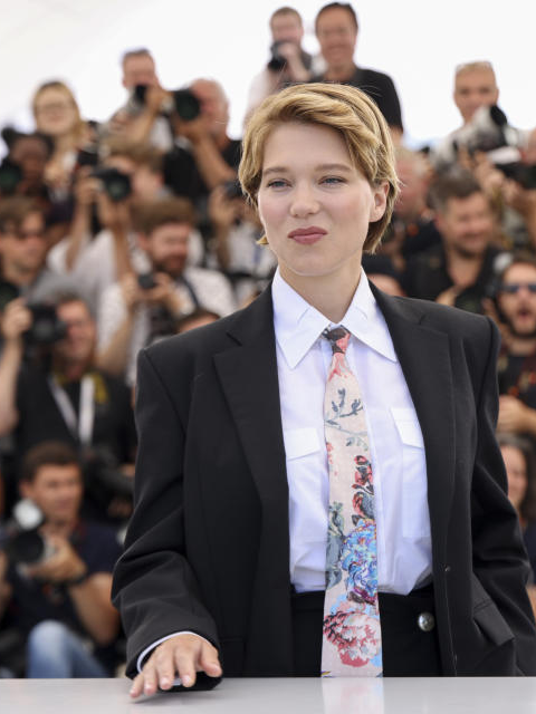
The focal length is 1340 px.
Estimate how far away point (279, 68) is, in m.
4.211
